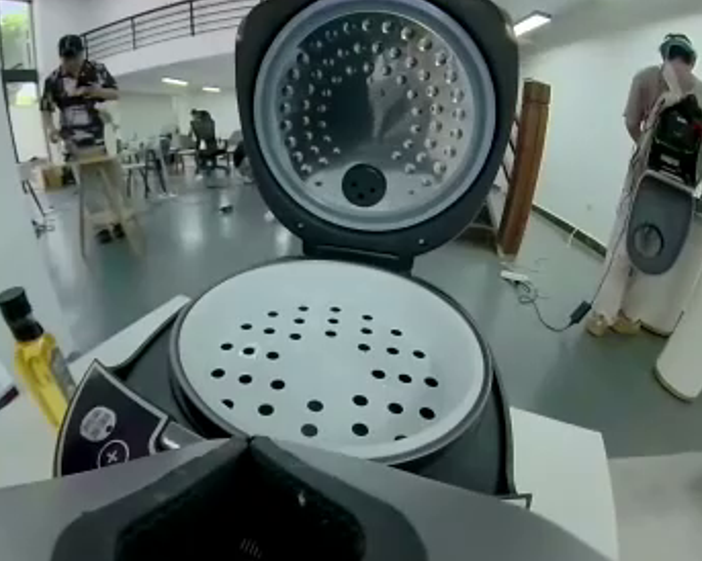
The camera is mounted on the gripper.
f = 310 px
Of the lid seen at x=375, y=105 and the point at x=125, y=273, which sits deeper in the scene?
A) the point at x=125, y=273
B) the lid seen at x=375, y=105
A
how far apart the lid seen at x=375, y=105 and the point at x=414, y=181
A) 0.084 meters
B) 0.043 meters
A
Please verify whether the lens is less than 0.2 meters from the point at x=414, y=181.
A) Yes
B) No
B
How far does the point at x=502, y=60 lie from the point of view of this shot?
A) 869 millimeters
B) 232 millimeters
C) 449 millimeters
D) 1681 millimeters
B
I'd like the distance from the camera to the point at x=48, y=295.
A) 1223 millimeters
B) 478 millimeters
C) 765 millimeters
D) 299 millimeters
C
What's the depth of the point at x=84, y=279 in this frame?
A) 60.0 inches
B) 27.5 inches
A
